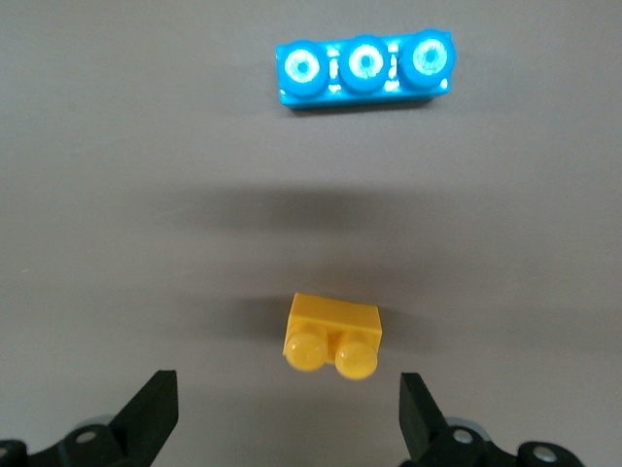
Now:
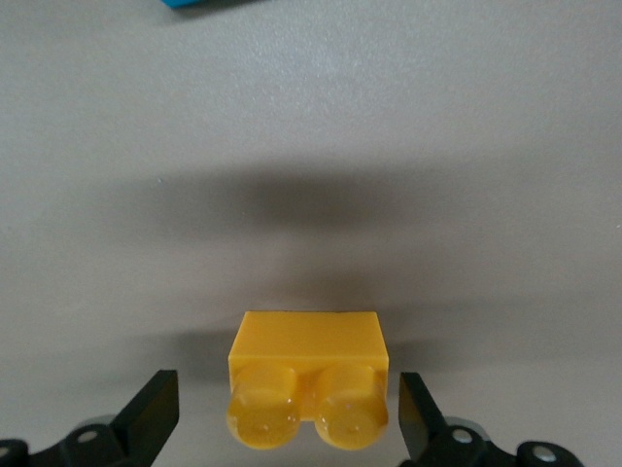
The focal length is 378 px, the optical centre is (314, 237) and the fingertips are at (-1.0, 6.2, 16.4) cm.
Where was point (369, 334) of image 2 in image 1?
[372, 317]
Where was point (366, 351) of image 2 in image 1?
[369, 326]
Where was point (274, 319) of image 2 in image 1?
[314, 300]
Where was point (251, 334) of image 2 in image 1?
[300, 306]
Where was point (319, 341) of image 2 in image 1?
[341, 316]
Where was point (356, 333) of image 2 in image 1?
[363, 315]
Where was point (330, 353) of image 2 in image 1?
[348, 324]
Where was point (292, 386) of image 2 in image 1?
[324, 338]
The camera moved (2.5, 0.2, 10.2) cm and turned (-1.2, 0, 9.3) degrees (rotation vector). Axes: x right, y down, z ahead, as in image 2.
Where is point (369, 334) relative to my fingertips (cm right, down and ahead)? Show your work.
Same point in image 1: (372, 317)
Lens distortion: small
With the camera's turn undone = (372, 317) rotated by (1.2, 0, -9.3) degrees = (383, 298)
Parallax in y = 298 − 334 = -36 px
Pixels from centre = 298 − 237 = 61 px
Depth = (focal length × move down − pixels from centre × move ahead) / parallax = (378 × 0.2 − 61 × 10.2) / (-36) = (75.6 − 622.2) / (-36) = -546.6 / (-36) = 15.2 cm
Right of the camera = (x − centre x) × depth / focal length = (369 − 314) × 15.2 / 378 = 2.2 cm
Down from the camera = (y − centre y) × depth / focal length = (334 − 237) × 15.2 / 378 = 3.9 cm
Offset = (right, down, depth) − fingertips = (2.2, 3.9, 15.2) − (-1.0, 6.2, 16.4) = (3.2, -2.3, -1.2) cm
If I closed now, would that point be between the fingertips? no
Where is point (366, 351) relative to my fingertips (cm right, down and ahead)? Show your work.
Same point in image 1: (369, 326)
Lens distortion: small
With the camera's turn undone = (369, 326) rotated by (1.2, 0, -9.3) degrees = (382, 308)
Parallax in y = 308 − 351 = -43 px
Pixels from centre = 308 − 237 = 71 px
Depth = (focal length × move down − pixels from centre × move ahead) / parallax = (378 × 0.2 − 71 × 10.2) / (-43) = (75.6 − 724.2) / (-43) = -648.6 / (-43) = 15.1 cm
Right of the camera = (x − centre x) × depth / focal length = (366 − 314) × 15.1 / 378 = 2.1 cm
Down from the camera = (y − centre y) × depth / focal length = (351 − 237) × 15.1 / 378 = 4.6 cm
Offset = (right, down, depth) − fingertips = (2.1, 4.6, 15.1) − (-1.0, 6.2, 16.4) = (3.1, -1.6, -1.3) cm
If I closed now, would that point be between the fingertips? maybe
